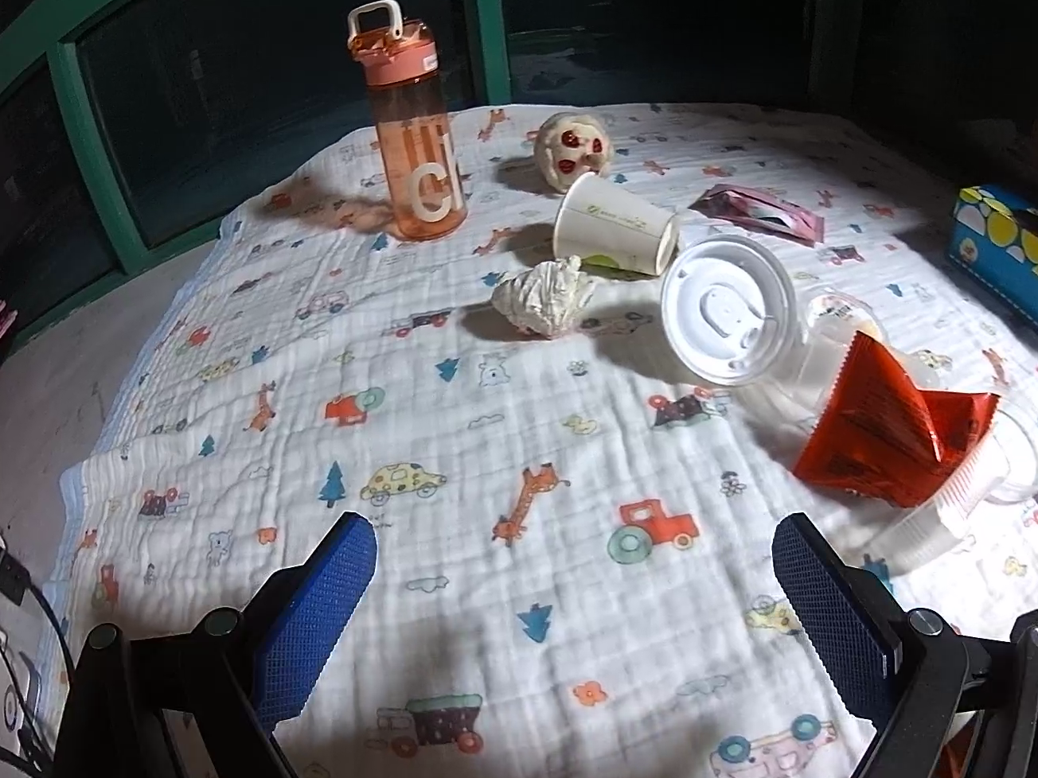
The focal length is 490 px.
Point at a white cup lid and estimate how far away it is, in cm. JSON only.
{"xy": [728, 301], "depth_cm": 30.1}
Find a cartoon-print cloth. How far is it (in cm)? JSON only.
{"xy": [573, 689], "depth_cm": 17.8}
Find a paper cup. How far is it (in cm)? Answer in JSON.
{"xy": [604, 226], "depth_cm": 35.8}
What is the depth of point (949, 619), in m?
0.169
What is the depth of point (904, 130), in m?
0.629
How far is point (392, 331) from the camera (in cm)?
35.7
